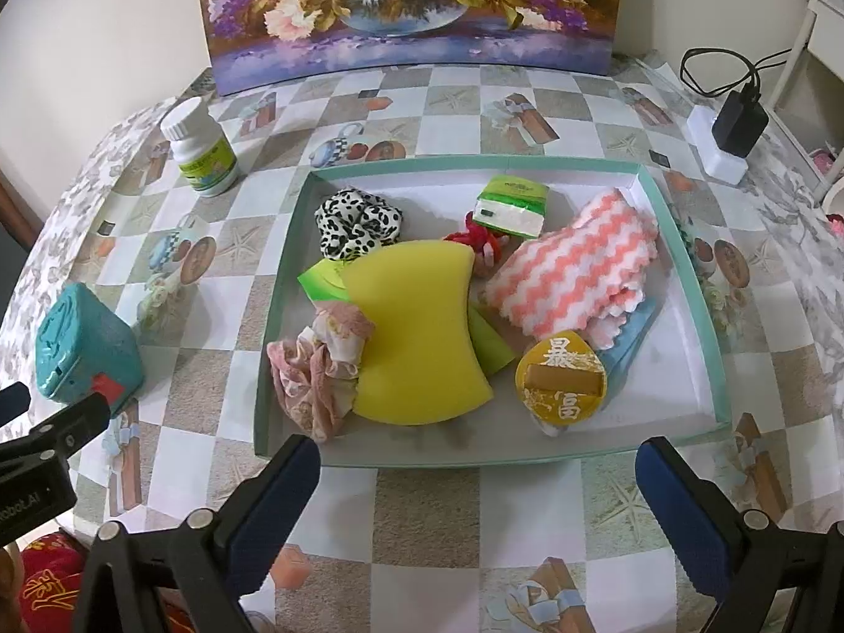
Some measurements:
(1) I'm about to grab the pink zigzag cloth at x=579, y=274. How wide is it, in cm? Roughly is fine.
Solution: ~7 centimeters
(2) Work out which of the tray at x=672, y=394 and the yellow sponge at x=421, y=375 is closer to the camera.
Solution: the yellow sponge
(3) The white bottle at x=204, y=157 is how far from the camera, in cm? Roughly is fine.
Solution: ~27 centimeters
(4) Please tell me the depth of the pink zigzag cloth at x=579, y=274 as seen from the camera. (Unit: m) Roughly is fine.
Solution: ~0.21 meters
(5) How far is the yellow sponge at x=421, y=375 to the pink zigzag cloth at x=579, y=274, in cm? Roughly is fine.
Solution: ~11 centimeters
